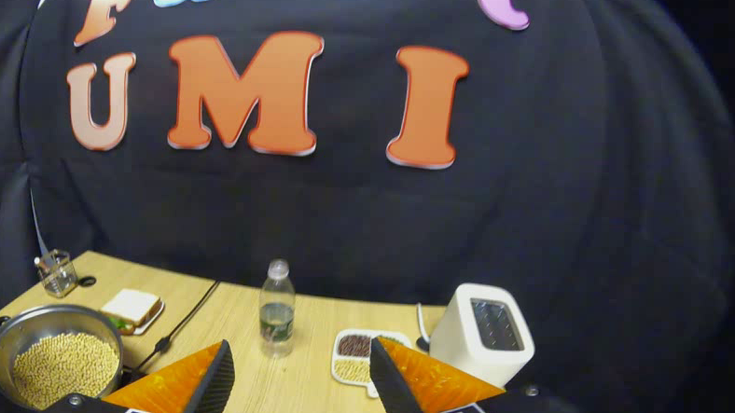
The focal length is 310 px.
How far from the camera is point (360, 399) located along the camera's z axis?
0.393 m

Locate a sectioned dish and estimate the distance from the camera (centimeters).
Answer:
(355, 357), 47.9 centimeters

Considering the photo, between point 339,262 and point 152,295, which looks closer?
point 152,295

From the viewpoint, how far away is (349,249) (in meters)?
0.705

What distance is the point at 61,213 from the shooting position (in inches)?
24.01

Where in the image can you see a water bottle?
(277,308)

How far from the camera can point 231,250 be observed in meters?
0.694

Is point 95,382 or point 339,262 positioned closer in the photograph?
point 95,382

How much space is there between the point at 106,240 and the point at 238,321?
545 mm

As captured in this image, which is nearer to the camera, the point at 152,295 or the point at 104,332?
the point at 104,332

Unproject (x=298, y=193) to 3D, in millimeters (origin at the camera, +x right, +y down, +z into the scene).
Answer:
(-148, -34, 651)

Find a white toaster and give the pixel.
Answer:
(482,333)

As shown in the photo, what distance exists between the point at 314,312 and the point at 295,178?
0.329 metres

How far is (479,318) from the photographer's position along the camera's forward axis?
431mm

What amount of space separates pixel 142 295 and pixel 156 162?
1.173ft

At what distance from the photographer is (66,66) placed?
1.477 ft

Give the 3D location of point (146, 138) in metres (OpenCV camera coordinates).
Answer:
(-0.500, -0.203, 0.573)

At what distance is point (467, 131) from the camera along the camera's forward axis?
0.623m

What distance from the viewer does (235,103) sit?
0.570 metres

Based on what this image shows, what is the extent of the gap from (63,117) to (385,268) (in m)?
1.011
